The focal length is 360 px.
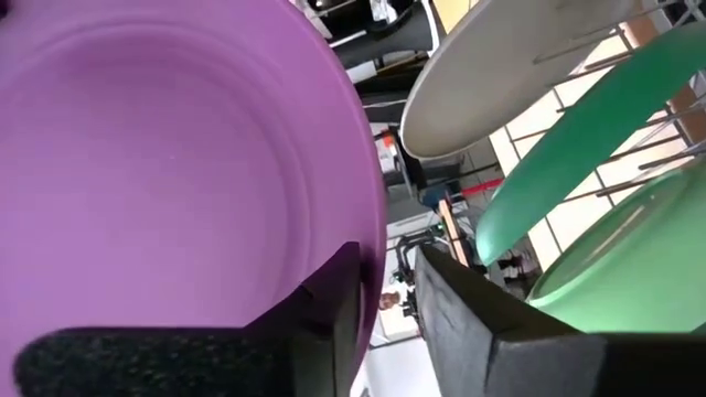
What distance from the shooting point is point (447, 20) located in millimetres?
1178

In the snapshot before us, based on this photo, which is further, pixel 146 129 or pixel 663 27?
pixel 663 27

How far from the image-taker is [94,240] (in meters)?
0.144

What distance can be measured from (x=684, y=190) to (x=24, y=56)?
0.334m

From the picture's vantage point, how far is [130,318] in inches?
5.72

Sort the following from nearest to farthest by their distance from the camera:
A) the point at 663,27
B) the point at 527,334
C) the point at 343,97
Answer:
the point at 527,334
the point at 343,97
the point at 663,27

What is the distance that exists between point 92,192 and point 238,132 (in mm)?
66

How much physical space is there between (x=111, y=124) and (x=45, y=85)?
0.028 m

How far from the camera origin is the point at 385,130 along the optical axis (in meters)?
3.061

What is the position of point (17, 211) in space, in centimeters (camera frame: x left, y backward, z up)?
(13.5, -14.1, -0.4)

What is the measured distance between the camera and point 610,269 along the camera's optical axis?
21.9cm

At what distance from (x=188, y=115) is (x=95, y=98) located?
0.122 ft

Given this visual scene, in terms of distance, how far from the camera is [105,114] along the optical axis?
0.140 m

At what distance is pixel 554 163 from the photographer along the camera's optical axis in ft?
0.742

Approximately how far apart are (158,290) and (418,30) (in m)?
1.987

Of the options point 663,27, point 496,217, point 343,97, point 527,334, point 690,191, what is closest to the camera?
point 527,334

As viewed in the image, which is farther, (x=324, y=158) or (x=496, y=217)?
(x=496, y=217)

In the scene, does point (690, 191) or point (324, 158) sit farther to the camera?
point (690, 191)

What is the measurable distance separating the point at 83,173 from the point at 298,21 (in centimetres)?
10.8

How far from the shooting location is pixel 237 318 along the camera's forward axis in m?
0.142

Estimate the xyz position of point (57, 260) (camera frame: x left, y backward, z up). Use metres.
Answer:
(0.120, -0.142, -0.024)

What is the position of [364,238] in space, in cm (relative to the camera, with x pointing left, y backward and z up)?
(-0.3, -11.6, -1.2)

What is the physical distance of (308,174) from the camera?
0.131m
